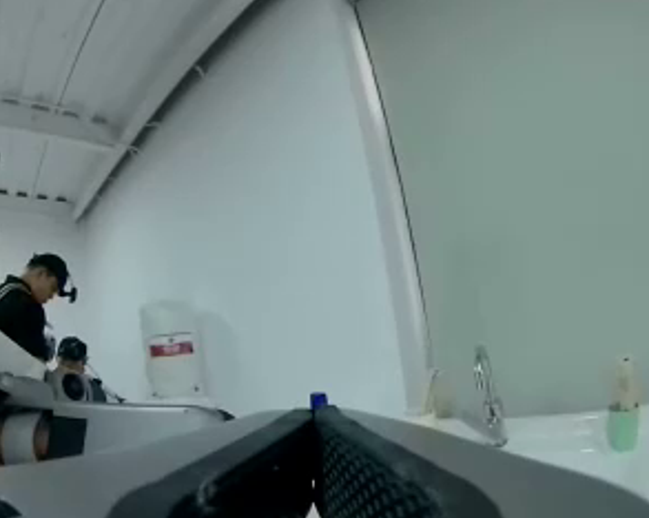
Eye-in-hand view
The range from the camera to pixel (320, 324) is 1120 millimetres.
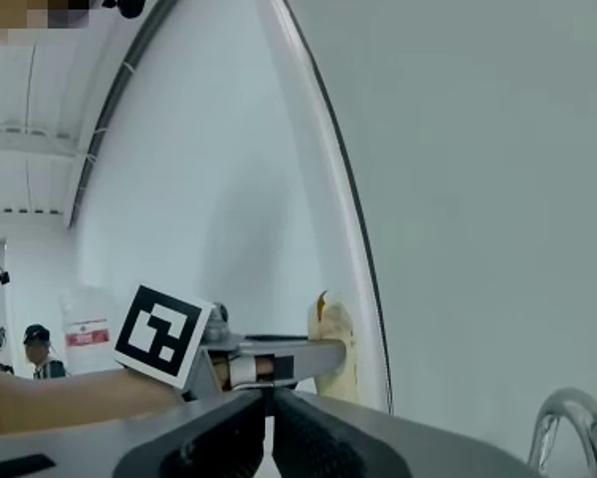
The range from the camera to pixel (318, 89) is 568 millimetres.
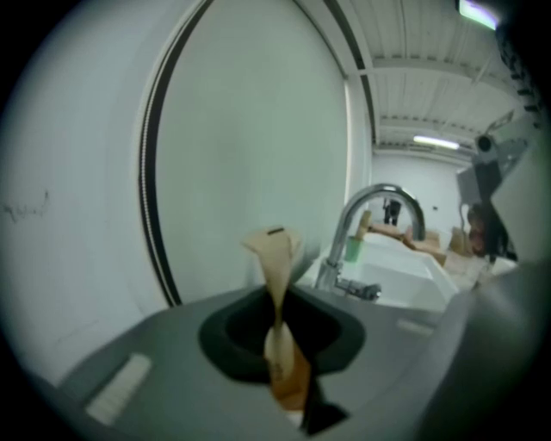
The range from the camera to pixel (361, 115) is 1033 millimetres.
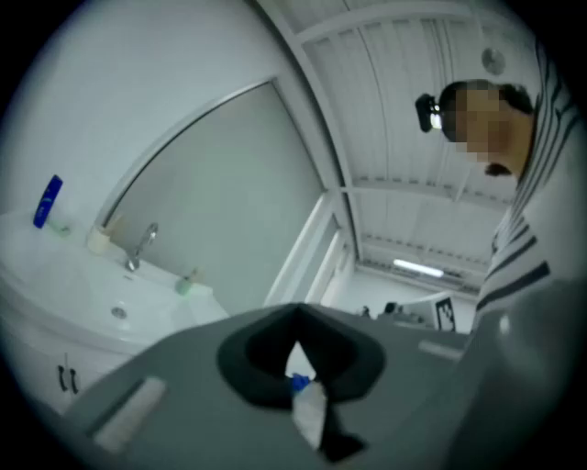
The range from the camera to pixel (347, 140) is 1469 millimetres.
